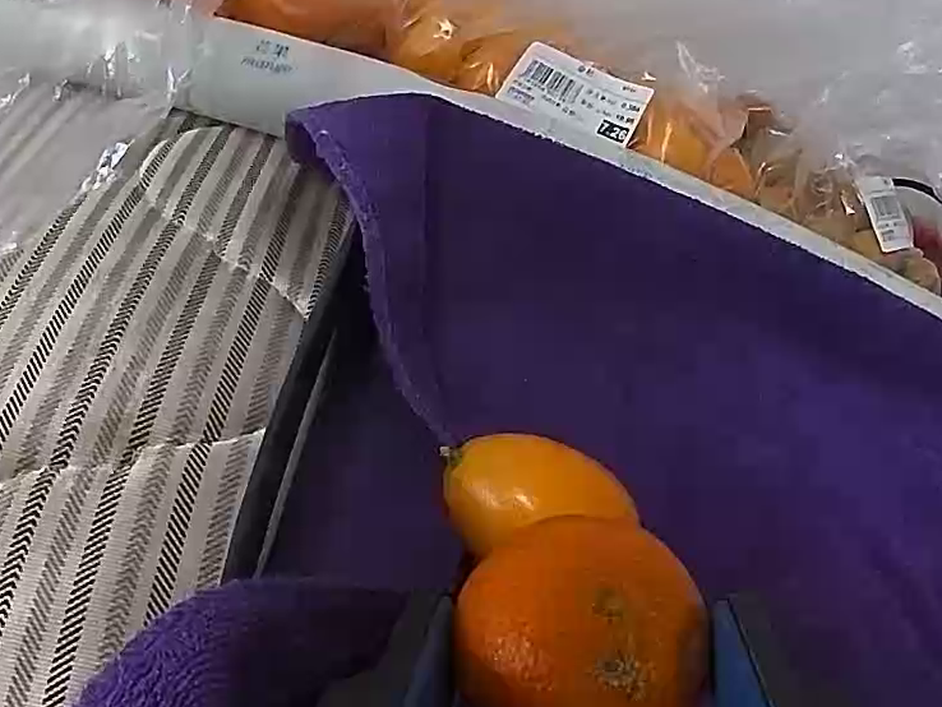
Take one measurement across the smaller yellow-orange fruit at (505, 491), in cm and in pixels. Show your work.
Physical size ≈ 3.3 cm
Edges: (445, 506), (606, 468)
Size in the image = √((606 − 445)² + (506 − 468)²) = 165 px
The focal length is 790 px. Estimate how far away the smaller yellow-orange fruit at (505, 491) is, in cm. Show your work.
Depth = focal length × physical size ÷ size in the image = 790 × 3.3 ÷ 165 = 15.8 cm
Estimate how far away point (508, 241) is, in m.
0.23
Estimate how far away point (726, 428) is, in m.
0.23
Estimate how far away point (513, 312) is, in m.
0.22
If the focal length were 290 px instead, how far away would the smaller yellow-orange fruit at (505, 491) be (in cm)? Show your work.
Depth = focal length × physical size ÷ size in the image = 290 × 3.3 ÷ 165 = 5.8 cm
